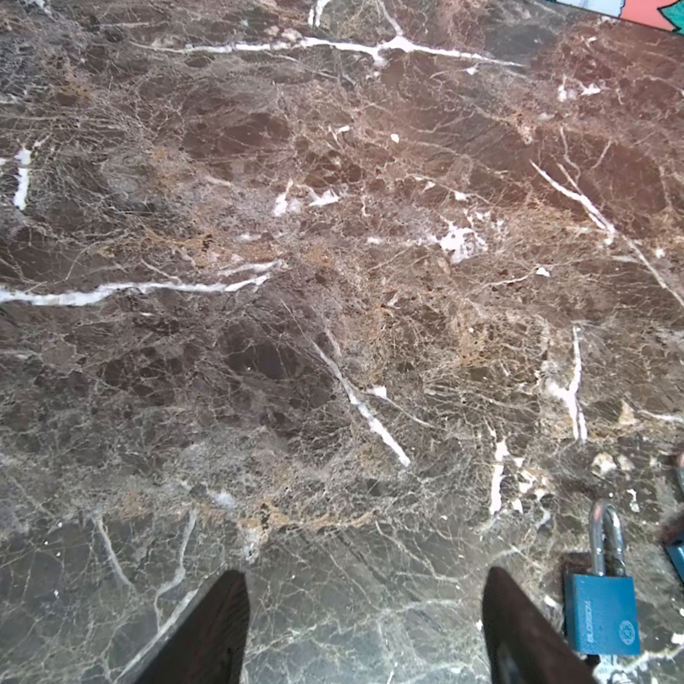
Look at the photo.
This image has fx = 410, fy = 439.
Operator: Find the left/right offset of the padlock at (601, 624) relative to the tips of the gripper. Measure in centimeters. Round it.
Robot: 13 cm to the right
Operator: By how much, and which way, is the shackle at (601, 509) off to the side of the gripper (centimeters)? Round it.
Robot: 15 cm to the right
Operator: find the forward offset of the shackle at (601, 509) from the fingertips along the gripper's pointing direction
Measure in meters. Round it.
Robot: 0.12 m
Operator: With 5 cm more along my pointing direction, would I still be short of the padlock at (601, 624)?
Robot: Yes
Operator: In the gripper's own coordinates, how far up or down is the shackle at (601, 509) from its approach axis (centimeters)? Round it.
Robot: 10 cm down
